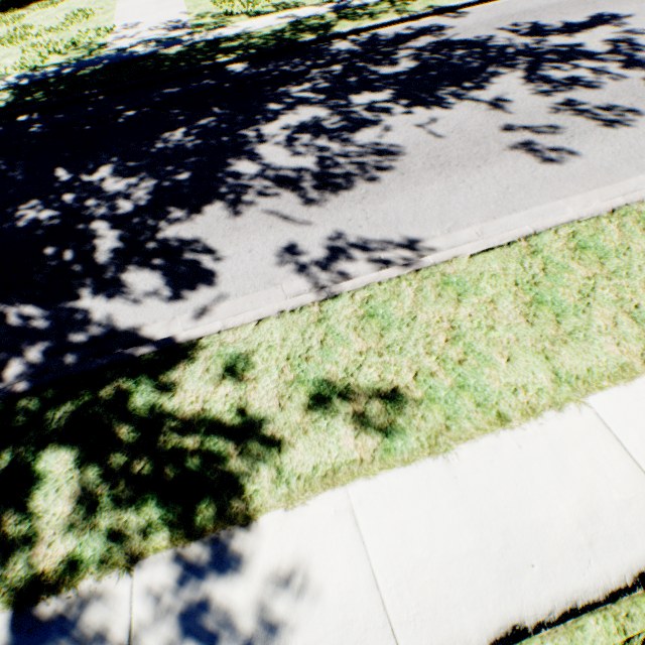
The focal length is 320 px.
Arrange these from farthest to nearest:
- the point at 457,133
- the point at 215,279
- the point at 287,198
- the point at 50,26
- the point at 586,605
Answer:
the point at 50,26 → the point at 457,133 → the point at 287,198 → the point at 215,279 → the point at 586,605

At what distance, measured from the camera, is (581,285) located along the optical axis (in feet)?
11.5

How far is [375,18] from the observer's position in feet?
31.1

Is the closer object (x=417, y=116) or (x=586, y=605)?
(x=586, y=605)

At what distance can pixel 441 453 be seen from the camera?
2.73 metres

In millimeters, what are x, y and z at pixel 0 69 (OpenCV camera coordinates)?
(-11061, -8707, 11078)

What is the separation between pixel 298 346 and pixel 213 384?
963 millimetres

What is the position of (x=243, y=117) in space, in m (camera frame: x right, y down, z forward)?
(-1.71, -4.42, 6.96)

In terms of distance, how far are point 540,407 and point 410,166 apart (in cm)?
413

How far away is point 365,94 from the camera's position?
274 inches

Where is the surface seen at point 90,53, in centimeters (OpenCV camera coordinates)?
(-788, -912, 1095)

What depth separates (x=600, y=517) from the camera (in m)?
2.38

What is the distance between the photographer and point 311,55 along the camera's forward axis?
864cm

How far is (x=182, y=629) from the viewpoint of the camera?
227 cm

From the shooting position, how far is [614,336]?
10.3 feet

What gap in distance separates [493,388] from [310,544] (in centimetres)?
206

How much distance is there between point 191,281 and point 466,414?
3.65m

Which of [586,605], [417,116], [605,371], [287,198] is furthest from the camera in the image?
[417,116]

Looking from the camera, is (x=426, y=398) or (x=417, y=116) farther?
(x=417, y=116)

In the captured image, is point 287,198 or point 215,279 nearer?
point 215,279

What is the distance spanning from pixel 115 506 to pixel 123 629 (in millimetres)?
846

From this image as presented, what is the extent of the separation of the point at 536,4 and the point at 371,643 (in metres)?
14.2

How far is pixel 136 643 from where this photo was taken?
2.26m
